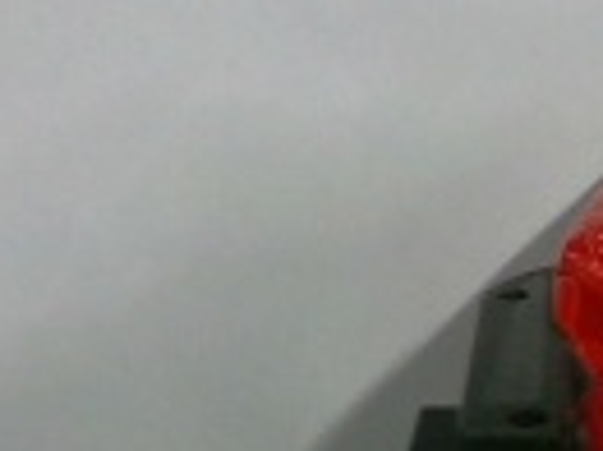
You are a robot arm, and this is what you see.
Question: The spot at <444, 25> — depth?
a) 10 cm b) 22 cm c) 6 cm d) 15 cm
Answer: d

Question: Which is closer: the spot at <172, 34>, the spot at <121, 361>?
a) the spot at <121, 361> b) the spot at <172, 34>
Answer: a

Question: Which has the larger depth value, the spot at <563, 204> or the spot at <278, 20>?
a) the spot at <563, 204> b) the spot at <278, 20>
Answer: b

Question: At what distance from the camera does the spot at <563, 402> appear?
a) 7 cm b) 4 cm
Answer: a

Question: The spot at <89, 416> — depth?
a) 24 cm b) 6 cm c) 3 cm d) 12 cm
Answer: d

